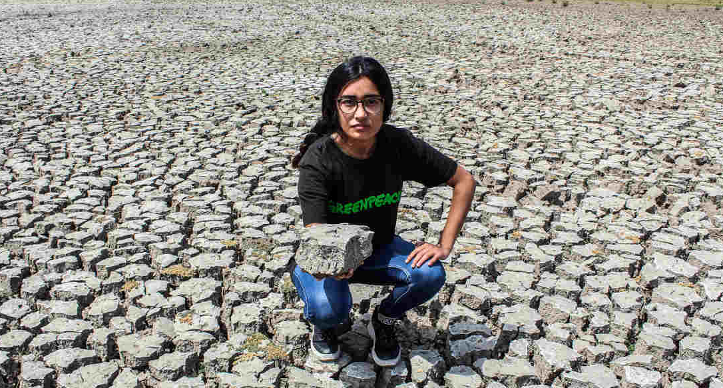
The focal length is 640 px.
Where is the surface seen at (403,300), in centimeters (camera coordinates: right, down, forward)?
(16, 42, 251)

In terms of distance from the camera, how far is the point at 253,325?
2.84 meters

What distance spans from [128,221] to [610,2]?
22.9 meters

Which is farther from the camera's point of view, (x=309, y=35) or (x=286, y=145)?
(x=309, y=35)

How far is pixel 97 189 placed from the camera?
4.42 m

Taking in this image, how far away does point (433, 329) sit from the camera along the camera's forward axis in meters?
2.88

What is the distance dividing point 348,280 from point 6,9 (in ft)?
67.9

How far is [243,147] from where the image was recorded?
5.43 metres

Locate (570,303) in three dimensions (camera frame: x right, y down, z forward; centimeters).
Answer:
(101, 53, 308)

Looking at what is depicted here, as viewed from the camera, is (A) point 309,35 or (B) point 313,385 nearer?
(B) point 313,385

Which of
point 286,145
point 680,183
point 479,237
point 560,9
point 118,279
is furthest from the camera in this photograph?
point 560,9

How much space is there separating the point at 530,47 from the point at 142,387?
34.0ft

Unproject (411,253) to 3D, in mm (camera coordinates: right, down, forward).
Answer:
(196, 230, 2483)

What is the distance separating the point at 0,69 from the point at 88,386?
8.26m

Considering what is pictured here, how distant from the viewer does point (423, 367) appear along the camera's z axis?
8.50 feet

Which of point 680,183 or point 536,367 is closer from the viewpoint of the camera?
point 536,367

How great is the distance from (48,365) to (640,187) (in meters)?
3.87

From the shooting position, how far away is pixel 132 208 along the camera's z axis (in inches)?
161

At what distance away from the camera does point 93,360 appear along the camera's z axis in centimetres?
260

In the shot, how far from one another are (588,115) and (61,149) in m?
5.03

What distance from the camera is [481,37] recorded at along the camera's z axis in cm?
1274

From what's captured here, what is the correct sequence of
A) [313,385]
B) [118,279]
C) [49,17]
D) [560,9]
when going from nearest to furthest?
[313,385], [118,279], [49,17], [560,9]

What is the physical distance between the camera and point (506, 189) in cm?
454
